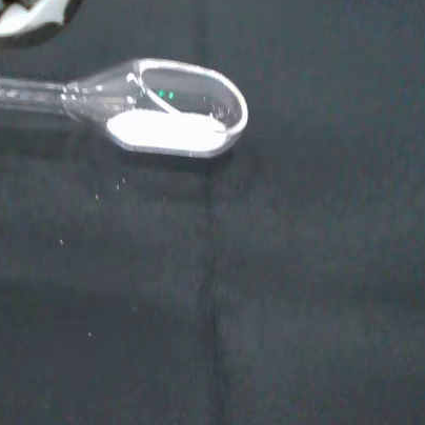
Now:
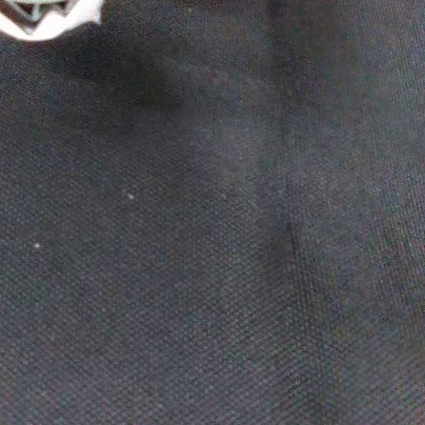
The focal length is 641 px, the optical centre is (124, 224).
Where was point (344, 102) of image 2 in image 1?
[245, 252]
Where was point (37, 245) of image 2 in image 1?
[89, 334]
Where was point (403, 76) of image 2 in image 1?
[278, 236]
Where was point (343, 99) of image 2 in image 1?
[245, 250]
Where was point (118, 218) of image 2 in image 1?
[128, 319]
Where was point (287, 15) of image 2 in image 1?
[218, 200]
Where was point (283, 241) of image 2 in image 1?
[210, 329]
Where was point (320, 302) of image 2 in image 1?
[227, 360]
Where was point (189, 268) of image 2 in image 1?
[163, 345]
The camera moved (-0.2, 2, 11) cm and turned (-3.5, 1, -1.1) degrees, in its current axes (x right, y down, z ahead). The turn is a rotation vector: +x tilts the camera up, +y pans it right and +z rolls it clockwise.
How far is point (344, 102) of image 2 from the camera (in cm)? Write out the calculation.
In image 1: (245, 252)
Lens distortion: small
With the camera's turn undone = (245, 252) rotated by (3.5, -1, 1.1) degrees = (233, 215)
Disparity in y = 215 - 102 = 113 px
Pixels from centre = 215 - 224 = -9 px
Depth = (focal length × move down - pixels from centre × move ahead) / disparity = (641 × 2 - (-9) × 11) / 113 = (1282 - (-99)) / 113 = 1381 / 113 = 12.2 cm
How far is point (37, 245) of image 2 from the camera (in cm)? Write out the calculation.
In image 1: (89, 334)
Lens distortion: small
With the camera's turn undone = (89, 334) rotated by (3.5, -1, 1.1) degrees = (76, 293)
Disparity in y = 293 - 245 = 48 px
Pixels from centre = 293 - 224 = 69 px
Depth = (focal length × move down - pixels from centre × move ahead) / disparity = (641 × 2 - 69 × 11) / 48 = (1282 - 759) / 48 = 523 / 48 = 10.9 cm
